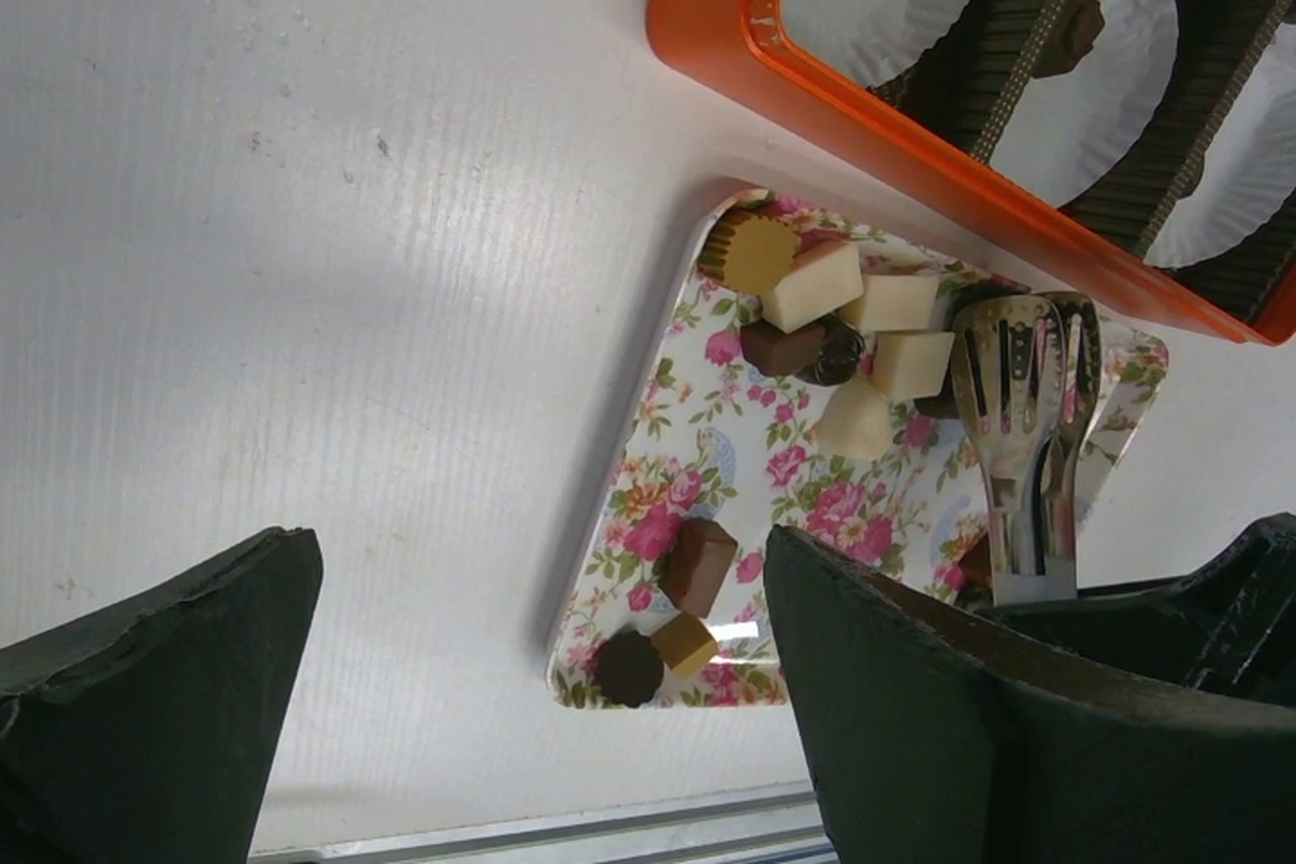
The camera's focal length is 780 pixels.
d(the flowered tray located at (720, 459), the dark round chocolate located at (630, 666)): 93 mm.
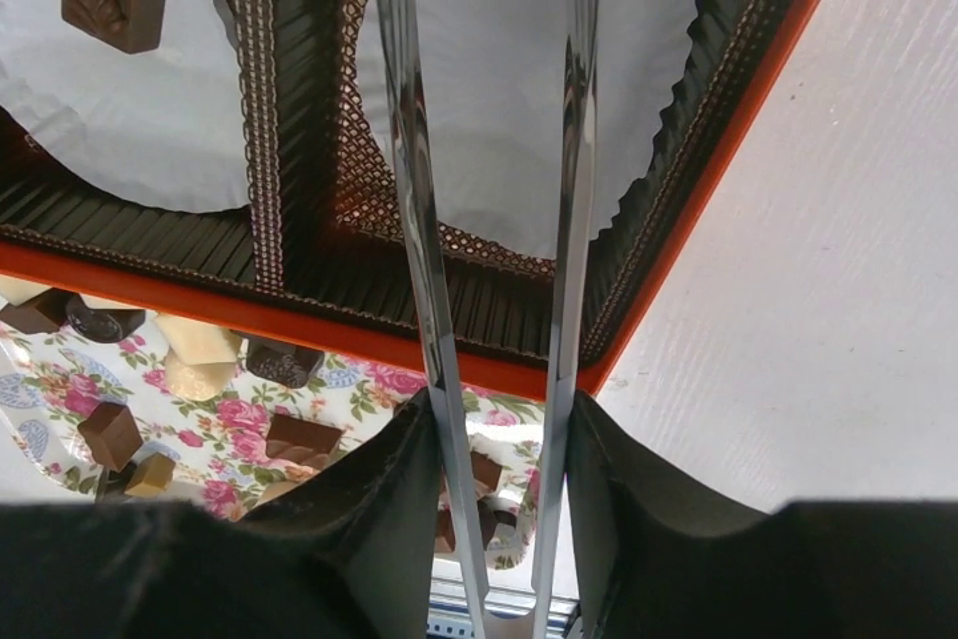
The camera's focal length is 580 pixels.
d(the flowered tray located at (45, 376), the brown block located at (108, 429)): 43 mm.
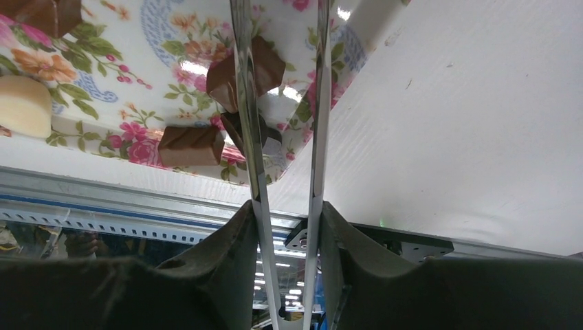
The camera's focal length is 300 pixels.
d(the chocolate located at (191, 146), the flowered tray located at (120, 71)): 51 mm.
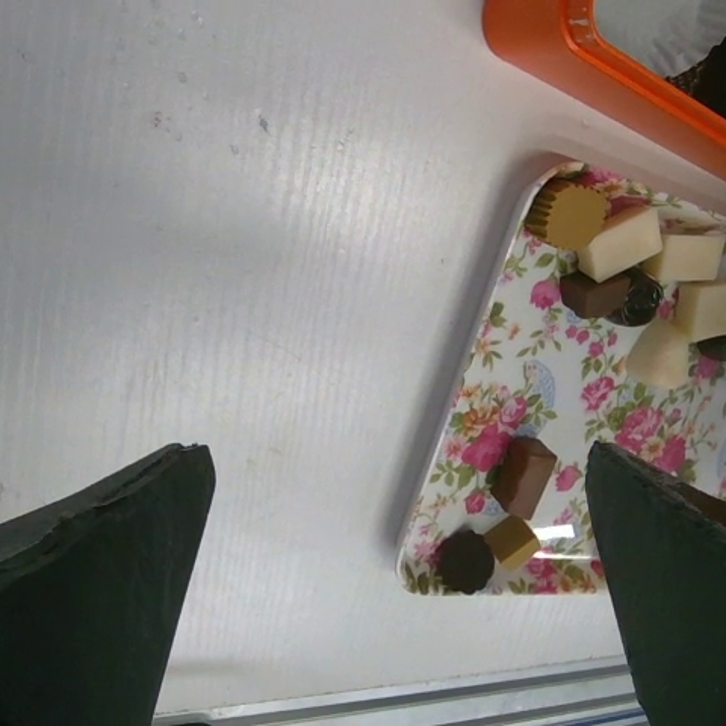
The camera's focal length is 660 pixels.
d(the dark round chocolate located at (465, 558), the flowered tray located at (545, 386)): 94 mm.
